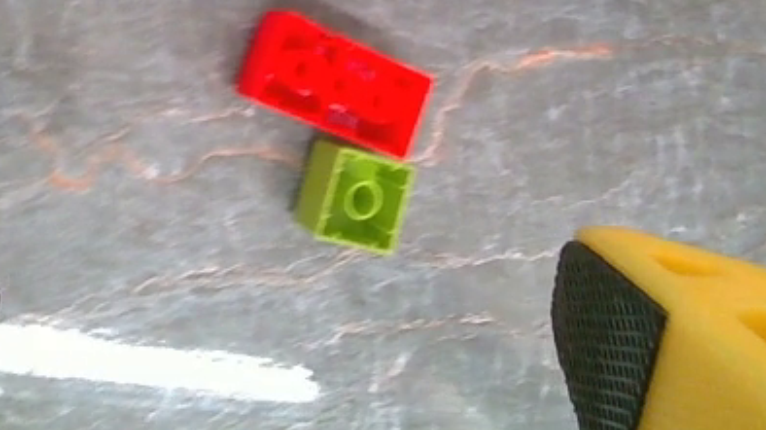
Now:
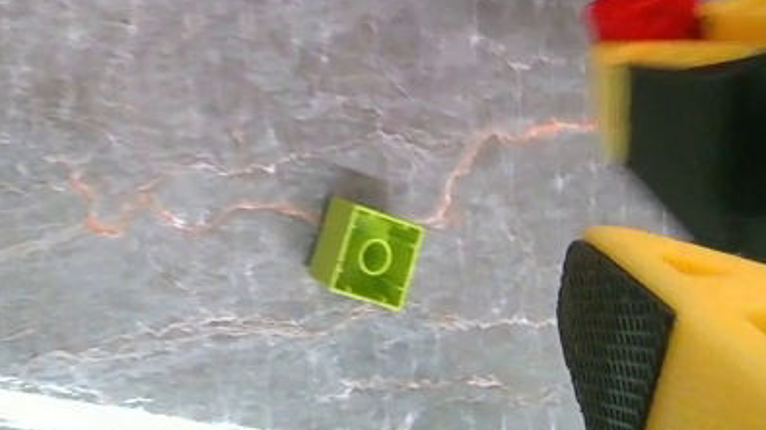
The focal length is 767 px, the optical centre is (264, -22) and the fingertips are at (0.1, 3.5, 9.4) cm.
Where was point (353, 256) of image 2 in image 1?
[339, 201]
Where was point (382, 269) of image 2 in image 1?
[370, 213]
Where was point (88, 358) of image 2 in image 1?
[60, 320]
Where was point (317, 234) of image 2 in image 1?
[301, 178]
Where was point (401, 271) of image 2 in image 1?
[390, 213]
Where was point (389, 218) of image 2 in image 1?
[377, 160]
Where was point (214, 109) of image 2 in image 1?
[186, 51]
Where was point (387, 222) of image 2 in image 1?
[375, 164]
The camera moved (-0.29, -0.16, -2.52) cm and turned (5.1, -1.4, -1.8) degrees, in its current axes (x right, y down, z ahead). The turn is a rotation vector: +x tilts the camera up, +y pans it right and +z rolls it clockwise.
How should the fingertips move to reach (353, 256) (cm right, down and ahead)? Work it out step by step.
Match in image 1: (339, 201)
Lens distortion: small, but the shift is too small to rely on once the turn is undone
Depth ≈ 28.0 cm
Right of the camera = (x - centre x) × depth / focal length = (353 - 264) × 28.0 / 767 = 3.2 cm
Down from the camera = (y - centre y) × depth / focal length = (256 - (-22)) × 28.0 / 767 = 10.1 cm
Offset = (right, down, depth) - fingertips = (3.2, 10.1, 28.0) - (0.1, 3.5, 9.4) = (3.1, 6.6, 18.6) cm
Between the fingers? no
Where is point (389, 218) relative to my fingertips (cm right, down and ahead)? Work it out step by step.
Match in image 1: (377, 160)
Lens distortion: small, but the shift is too small to rely on once the turn is undone
Depth ≈ 28.3 cm
Right of the camera = (x - centre x) × depth / focal length = (389 - 264) × 28.3 / 767 = 4.6 cm
Down from the camera = (y - centre y) × depth / focal length = (218 - (-22)) × 28.3 / 767 = 8.9 cm
Offset = (right, down, depth) - fingertips = (4.6, 8.9, 28.3) - (0.1, 3.5, 9.4) = (4.5, 5.4, 18.9) cm
Between the fingers? no
